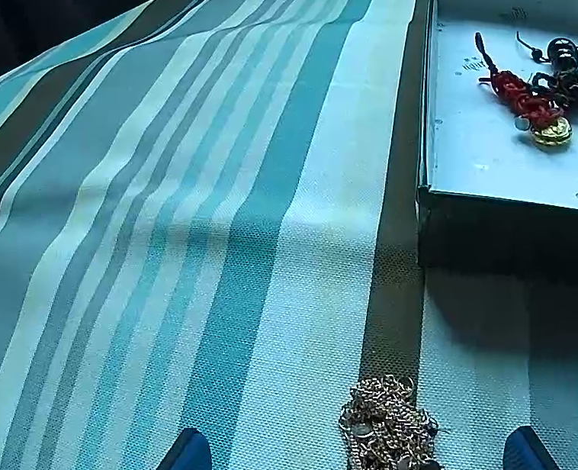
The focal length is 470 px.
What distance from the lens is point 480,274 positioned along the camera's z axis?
0.140 meters

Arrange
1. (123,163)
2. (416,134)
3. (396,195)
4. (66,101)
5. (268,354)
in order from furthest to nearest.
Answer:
(66,101) > (123,163) > (416,134) > (396,195) > (268,354)

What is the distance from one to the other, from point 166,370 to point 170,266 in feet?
0.132

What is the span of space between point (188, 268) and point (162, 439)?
0.199ft

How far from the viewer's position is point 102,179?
20.7 cm

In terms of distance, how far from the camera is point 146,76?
264 millimetres

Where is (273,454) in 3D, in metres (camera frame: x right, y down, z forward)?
(-0.005, 0.059, 0.117)

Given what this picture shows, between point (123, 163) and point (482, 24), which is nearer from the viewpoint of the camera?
point (123, 163)

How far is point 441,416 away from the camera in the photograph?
0.115 metres

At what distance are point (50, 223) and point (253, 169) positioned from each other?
97mm

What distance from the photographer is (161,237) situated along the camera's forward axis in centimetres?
17.5

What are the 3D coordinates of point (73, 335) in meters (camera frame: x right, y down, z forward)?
(-0.079, 0.033, 0.155)

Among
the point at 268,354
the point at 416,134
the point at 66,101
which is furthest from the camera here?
the point at 66,101

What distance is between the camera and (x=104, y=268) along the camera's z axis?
0.563 ft

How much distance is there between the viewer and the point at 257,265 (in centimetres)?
15.8

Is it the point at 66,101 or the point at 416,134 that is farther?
the point at 66,101

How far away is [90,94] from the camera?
0.269 m

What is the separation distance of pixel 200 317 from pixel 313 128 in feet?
0.317

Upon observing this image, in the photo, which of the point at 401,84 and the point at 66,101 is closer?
the point at 401,84

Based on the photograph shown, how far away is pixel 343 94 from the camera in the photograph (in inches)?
8.47

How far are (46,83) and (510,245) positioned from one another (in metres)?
0.324

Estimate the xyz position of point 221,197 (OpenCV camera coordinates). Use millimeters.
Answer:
(-26, -15, 181)

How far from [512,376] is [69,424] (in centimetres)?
13.9
